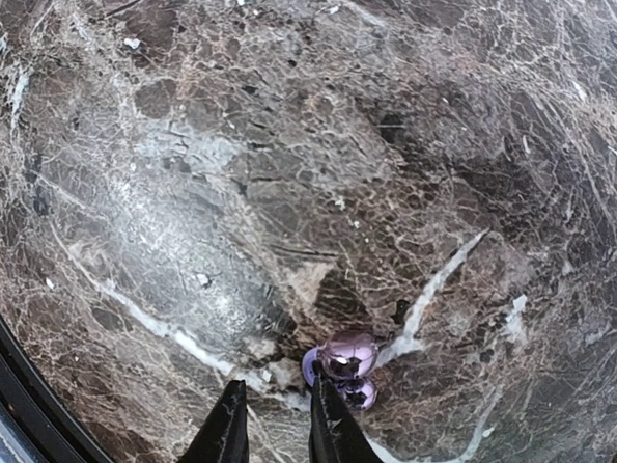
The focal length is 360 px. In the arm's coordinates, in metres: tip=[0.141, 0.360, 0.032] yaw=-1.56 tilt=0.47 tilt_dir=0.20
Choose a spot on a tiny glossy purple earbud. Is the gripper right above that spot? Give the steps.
Tiny glossy purple earbud: pixel (346, 364)
Where the gripper would land: (284, 365)
Offset right in the image: about 0.020 m
Offset up in the image: about 0.007 m
Image right, in the arm's axes = (cos(yaw), sin(yaw)) = (cos(-1.56), sin(-1.56)) = (0.011, -1.000)
Image up, in the arm's axes = (-sin(yaw), cos(yaw)) = (1.000, 0.011)
Move = offset right * image right + offset up * image up = 0.020 * (0.011, -1.000) + 0.007 * (1.000, 0.011) = (0.007, -0.020) m
Goal = tip + move = (0.141, 0.360) + (0.007, -0.020) = (0.148, 0.340) m
Length of the move = sqrt(0.007^2 + (-0.020)^2) = 0.021 m
Lined up (within 0.02 m)? 0.021 >= 0.02, so no
